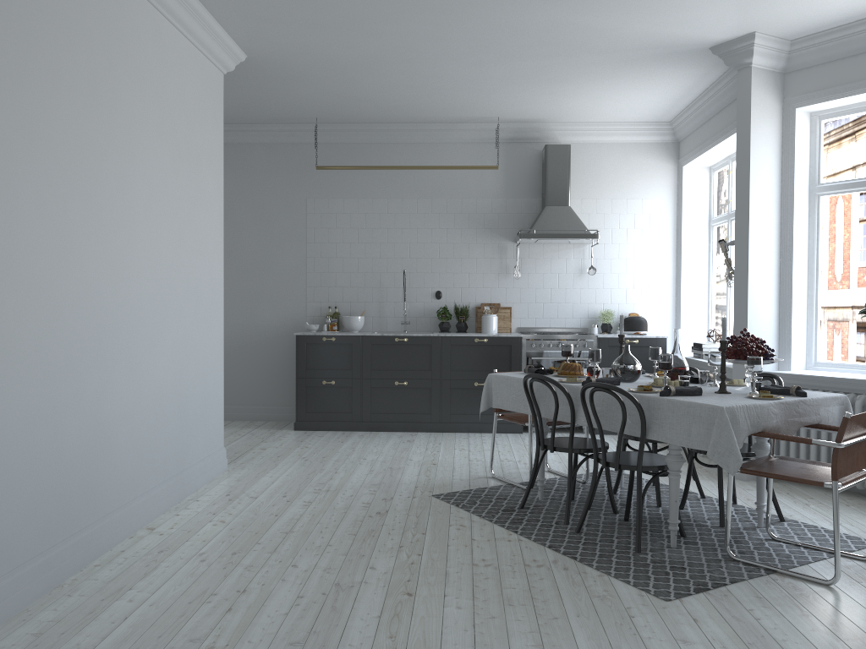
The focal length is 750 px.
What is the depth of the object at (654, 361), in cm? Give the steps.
Opposite edges: (657, 346), (654, 376)
Physical size ≈ 20.4 cm
Size in the image = sqrt((657 - 654)^2 + (376 - 346)^2) = 30 px
Depth = focal length * physical size / size in the image = 750 * 20.4 / 30 = 510.0 cm
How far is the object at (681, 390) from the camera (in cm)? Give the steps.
Opposite edges: (660, 391), (702, 391)
Physical size ≈ 23.3 cm
Size in the image = 702 - 660 = 42 px
Depth = focal length * physical size / size in the image = 750 * 23.3 / 42 = 416.1 cm
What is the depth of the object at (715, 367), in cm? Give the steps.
Opposite edges: (716, 351), (715, 386)
Physical size ≈ 21.3 cm
Size in the image = sqrt((716 - 715)^2 + (386 - 351)^2) = 35 px
Depth = focal length * physical size / size in the image = 750 * 21.3 / 35 = 456.4 cm
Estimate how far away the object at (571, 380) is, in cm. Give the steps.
Opposite edges: (556, 379), (585, 377)
Physical size ≈ 18.8 cm
Size in the image = sqrt((585 - 556)^2 + (379 - 377)^2) = 29 px
Depth = focal length * physical size / size in the image = 750 * 18.8 / 29 = 486.2 cm
